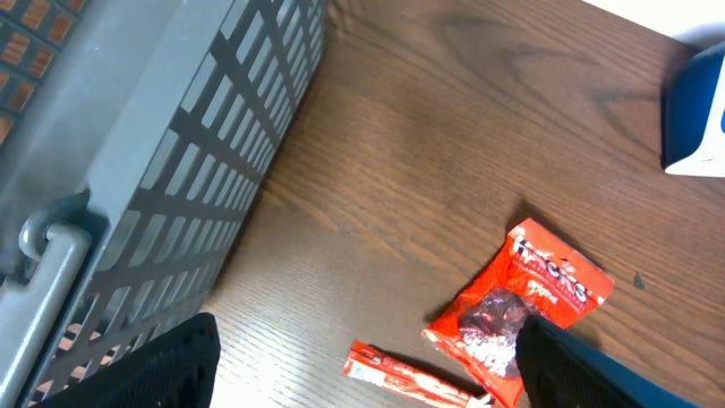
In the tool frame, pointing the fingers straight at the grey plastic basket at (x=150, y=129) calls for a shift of 2.7 inches left and 1.6 inches up.
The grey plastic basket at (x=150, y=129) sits 3.7 inches from the gripper's fingertips.
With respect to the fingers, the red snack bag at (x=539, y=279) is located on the right.
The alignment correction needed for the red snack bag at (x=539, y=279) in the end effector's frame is 6.5 inches right and 5.7 inches down.
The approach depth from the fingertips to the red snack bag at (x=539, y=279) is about 8.3 inches.
